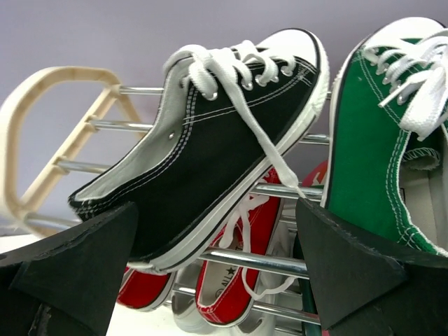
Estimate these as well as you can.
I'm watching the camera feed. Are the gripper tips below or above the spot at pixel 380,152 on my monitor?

Below

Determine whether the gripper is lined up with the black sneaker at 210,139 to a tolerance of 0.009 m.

No

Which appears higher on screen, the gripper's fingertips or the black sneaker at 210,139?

The black sneaker at 210,139

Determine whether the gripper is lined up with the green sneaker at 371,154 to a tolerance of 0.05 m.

No

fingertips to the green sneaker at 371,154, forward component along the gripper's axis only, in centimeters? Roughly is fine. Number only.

3

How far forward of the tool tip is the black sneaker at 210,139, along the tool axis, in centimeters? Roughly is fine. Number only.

3

